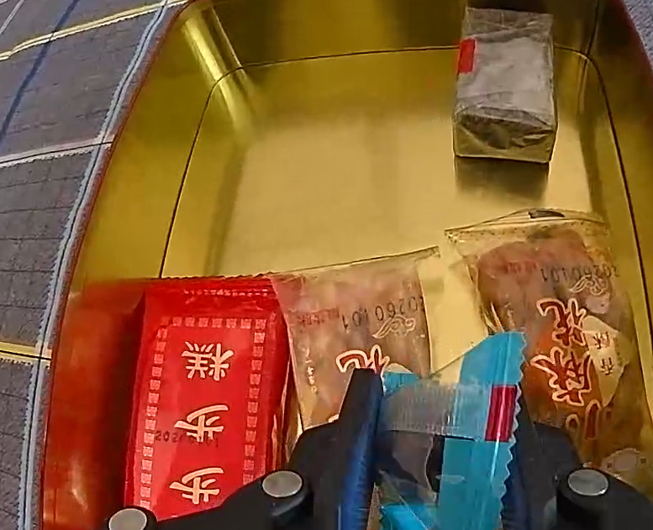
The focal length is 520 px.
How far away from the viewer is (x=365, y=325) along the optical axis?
5.62 inches

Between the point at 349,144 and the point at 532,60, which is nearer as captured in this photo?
the point at 532,60

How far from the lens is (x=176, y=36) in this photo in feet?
0.62

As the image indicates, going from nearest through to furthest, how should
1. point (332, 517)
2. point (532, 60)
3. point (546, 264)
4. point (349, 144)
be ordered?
point (332, 517) → point (546, 264) → point (532, 60) → point (349, 144)

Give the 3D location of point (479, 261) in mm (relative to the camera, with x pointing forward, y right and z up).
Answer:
(145, 44, 1)

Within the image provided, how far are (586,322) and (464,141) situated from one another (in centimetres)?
7.8

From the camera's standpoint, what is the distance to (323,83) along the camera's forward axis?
21.7cm

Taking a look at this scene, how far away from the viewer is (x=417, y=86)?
0.20 metres

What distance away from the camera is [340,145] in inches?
7.92

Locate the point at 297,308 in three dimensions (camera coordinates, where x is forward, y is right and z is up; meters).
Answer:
(0.151, -0.008, -0.013)

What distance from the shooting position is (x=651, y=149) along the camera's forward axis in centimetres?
13.0

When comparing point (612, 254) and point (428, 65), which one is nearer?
point (612, 254)

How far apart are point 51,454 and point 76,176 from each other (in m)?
0.15

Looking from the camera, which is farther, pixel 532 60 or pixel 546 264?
pixel 532 60

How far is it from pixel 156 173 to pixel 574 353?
157 mm

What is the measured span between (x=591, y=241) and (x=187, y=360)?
5.23 inches

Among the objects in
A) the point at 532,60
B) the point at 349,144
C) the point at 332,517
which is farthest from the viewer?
the point at 349,144

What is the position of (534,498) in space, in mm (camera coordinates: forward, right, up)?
(70, 31, -37)

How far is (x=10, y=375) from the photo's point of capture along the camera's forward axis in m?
0.20

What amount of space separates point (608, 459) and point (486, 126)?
11.1cm

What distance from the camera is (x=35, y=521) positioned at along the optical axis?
169 millimetres

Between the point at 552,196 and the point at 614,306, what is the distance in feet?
0.18

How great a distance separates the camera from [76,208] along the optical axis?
0.23 meters
